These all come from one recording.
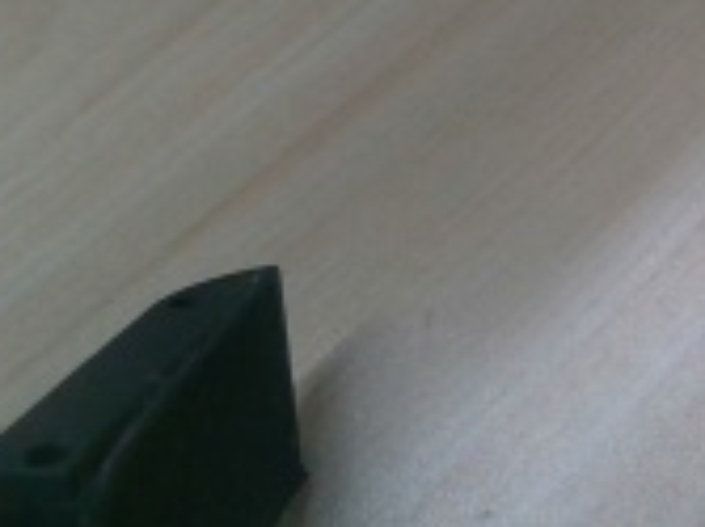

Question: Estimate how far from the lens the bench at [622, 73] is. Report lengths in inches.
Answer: About 5.0 inches from the camera.

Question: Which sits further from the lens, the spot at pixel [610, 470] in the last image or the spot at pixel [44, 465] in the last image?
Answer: I'd go with the spot at pixel [610, 470] in the last image.

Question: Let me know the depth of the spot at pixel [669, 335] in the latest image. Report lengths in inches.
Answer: It's roughly 4.2 inches from the lens.

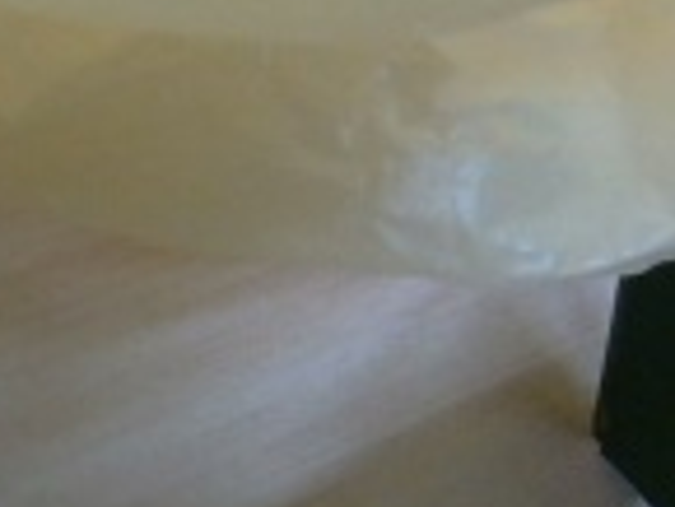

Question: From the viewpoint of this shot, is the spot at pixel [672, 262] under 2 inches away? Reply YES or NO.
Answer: NO

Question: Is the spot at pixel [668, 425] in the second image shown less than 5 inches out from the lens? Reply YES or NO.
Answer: YES

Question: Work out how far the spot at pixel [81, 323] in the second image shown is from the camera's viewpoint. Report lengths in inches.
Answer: 4.2 inches from the camera.

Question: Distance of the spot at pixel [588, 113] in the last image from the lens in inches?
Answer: It's about 3.7 inches away.

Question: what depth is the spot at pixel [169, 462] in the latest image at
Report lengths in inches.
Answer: The depth is 4.1 inches.

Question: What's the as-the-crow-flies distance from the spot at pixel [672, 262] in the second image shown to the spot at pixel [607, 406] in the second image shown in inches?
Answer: Roughly 0.8 inches.

